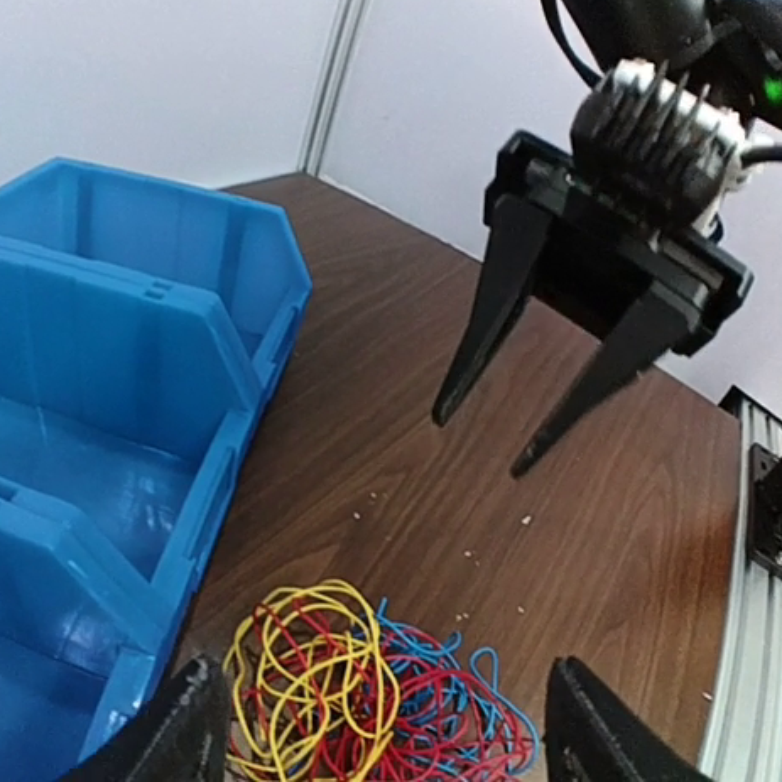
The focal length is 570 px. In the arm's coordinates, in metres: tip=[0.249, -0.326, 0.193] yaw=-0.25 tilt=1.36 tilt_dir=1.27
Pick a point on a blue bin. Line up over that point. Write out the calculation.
Blue bin: at (108, 220)
Where the gripper would land: below the image
Gap right in the image: about -0.209 m
Gap up in the image: about 0.368 m
Image right, in the arm's axes = (cos(yaw), sin(yaw)) = (cos(-0.25), sin(-0.25)) = (0.969, -0.247)
Image up, in the arm's axes = (-sin(yaw), cos(yaw)) = (0.247, 0.969)
Move = gap right * image right + gap up * image up = -0.209 * (0.969, -0.247) + 0.368 * (0.247, 0.969) = (-0.112, 0.408) m
New position = tip + move = (0.249, -0.326) + (-0.112, 0.408) = (0.137, 0.082) m
Distance to move = sqrt((-0.112)^2 + 0.408^2) = 0.423 m
Lined up already (within 0.02 m)? 0.423 >= 0.02, so no
